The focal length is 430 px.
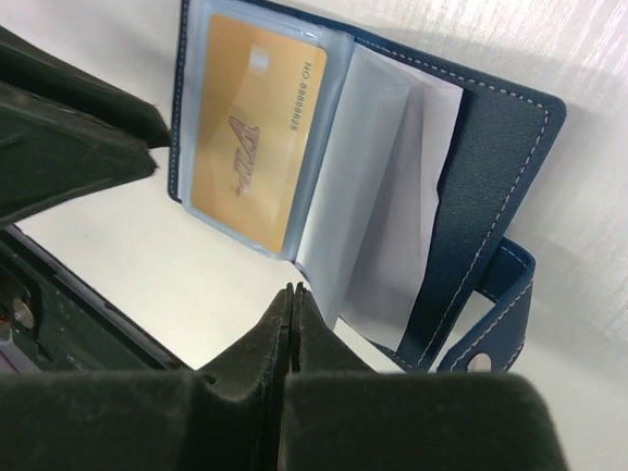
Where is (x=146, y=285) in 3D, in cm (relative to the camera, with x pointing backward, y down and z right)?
(-27.3, 3.2, -10.8)

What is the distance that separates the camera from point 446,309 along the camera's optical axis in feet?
0.477

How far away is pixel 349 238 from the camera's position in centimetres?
15.5

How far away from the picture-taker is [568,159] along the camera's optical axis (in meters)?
0.131

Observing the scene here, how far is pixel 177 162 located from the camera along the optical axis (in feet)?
0.684

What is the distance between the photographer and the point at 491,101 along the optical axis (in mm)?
122

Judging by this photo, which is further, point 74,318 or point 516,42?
point 74,318

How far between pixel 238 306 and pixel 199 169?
8.0 cm

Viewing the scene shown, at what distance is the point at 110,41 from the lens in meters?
0.215

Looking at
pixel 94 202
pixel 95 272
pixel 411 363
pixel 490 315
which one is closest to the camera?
pixel 490 315

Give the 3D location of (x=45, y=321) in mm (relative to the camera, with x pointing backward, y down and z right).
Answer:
(-375, 77, -239)

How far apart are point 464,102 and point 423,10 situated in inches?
1.42

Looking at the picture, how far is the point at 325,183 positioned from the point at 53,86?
95 mm

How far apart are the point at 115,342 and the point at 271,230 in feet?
0.694

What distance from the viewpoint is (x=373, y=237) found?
155mm

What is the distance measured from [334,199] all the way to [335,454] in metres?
0.135

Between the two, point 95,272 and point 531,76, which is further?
point 95,272

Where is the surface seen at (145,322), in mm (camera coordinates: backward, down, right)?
(-290, 60, -115)

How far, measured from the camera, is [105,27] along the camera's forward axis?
0.700 feet

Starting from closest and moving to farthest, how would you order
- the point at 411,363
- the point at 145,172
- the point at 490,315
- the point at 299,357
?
the point at 299,357 < the point at 490,315 < the point at 145,172 < the point at 411,363

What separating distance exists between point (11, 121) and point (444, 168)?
0.416 feet

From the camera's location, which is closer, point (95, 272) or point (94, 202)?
point (94, 202)

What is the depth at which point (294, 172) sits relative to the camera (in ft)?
0.551
